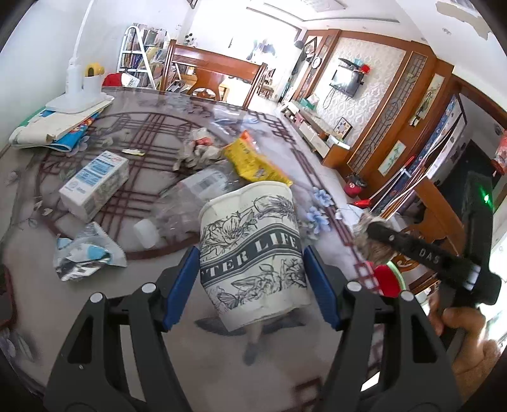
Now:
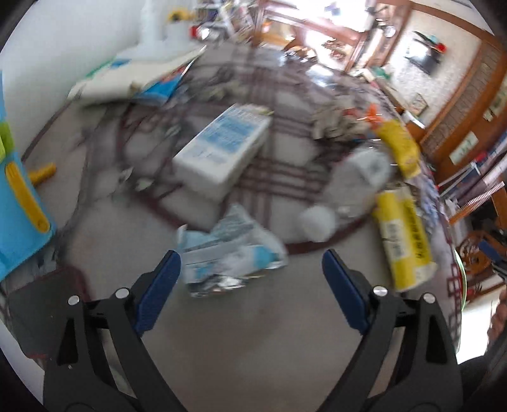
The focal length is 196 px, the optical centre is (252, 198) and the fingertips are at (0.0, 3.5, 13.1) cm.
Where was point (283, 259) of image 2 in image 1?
[119, 260]
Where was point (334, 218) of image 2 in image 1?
[159, 228]
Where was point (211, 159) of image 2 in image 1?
[78, 191]
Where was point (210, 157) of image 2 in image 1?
[78, 190]
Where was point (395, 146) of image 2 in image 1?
[236, 162]
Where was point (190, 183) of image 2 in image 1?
[70, 209]
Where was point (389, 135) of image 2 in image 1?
[232, 153]
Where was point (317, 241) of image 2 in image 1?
[147, 247]
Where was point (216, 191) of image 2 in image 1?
[81, 213]
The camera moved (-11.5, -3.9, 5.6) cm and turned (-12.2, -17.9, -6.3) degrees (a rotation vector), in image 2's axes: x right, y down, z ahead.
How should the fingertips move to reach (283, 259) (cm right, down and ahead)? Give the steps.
Same point in image 1: (119, 260)
Lens distortion: too large to triangulate
Depth ≈ 16.5 cm
Right of the camera ≈ 2.8 cm
Down from the camera ≈ 5.3 cm
From the fingertips = (right, down, depth) - fingertips = (2.8, 5.3, 16.5) - (0.0, 3.5, 13.1) = (2.8, 1.8, 3.4) cm
Between the fingers? no
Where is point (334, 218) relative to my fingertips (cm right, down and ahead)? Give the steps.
Same point in image 1: (159, 228)
Lens distortion: too large to triangulate
Depth ≈ 16.7 cm
Right of the camera ≈ 7.5 cm
Down from the camera ≈ 1.8 cm
From the fingertips = (right, down, depth) - fingertips = (7.5, 1.8, 16.7) - (0.0, 3.5, 13.1) = (7.5, -1.7, 3.6) cm
Between the fingers? no
